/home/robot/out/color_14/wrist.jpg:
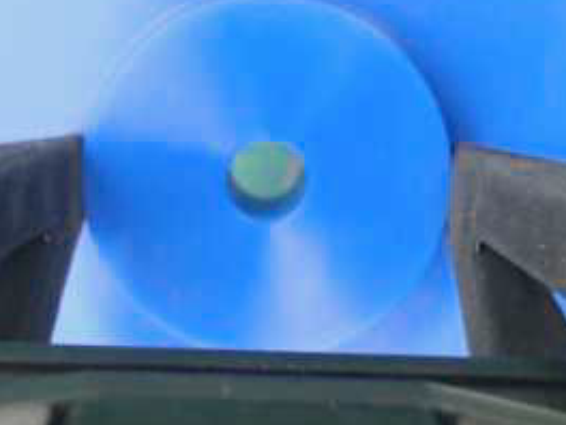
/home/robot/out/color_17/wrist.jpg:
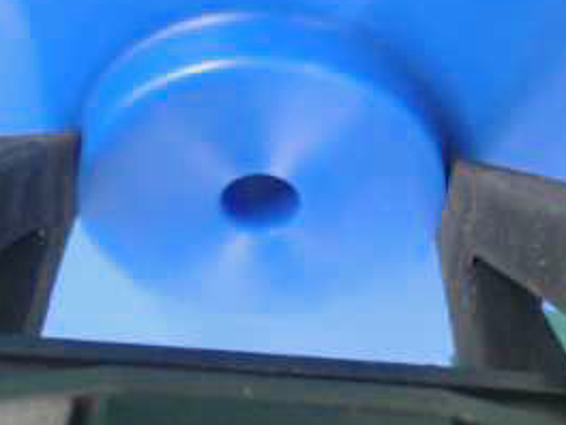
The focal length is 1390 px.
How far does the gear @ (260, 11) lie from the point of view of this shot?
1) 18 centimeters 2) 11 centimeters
1) 18 centimeters
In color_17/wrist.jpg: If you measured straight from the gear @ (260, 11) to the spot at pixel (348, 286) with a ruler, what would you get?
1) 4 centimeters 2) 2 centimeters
1) 4 centimeters
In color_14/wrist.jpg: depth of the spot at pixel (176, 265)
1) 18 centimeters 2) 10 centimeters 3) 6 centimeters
1) 18 centimeters
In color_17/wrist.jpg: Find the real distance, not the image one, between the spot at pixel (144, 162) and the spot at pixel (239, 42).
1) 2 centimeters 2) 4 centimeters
1) 2 centimeters
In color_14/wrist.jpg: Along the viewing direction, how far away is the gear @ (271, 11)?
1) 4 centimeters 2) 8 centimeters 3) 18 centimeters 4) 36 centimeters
3) 18 centimeters
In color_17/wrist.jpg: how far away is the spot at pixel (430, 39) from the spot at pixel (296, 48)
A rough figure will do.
2 centimeters
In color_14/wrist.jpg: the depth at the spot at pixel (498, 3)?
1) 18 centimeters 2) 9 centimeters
1) 18 centimeters
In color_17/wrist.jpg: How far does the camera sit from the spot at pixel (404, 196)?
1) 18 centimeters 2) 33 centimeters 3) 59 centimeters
1) 18 centimeters
